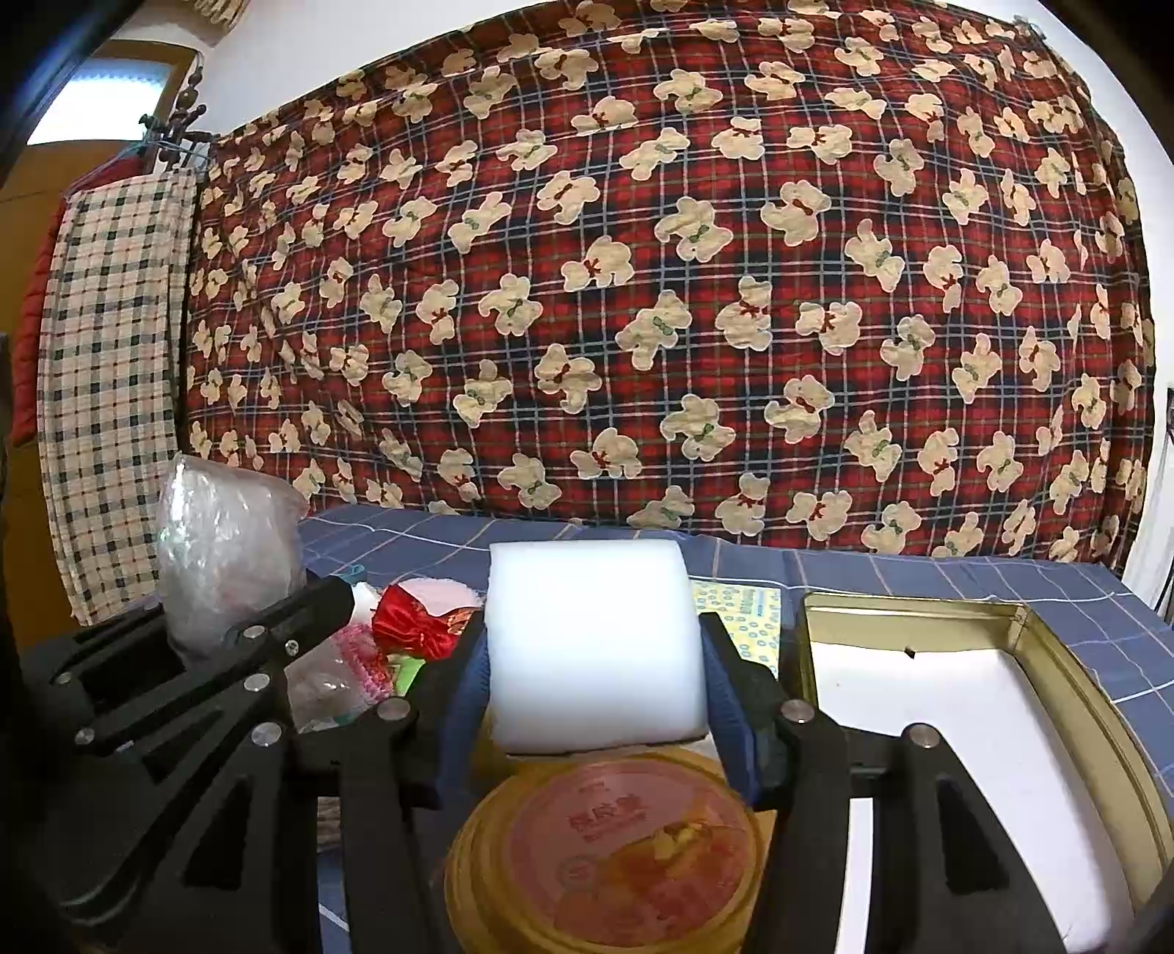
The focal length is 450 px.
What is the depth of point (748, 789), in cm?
6.5
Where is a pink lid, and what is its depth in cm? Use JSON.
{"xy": [617, 852], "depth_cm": 10.7}
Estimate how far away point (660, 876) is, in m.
0.10
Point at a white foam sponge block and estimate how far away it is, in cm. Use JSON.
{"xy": [591, 646], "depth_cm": 10.4}
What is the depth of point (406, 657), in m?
0.23
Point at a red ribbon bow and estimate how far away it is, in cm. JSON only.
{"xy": [415, 624], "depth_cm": 22.7}
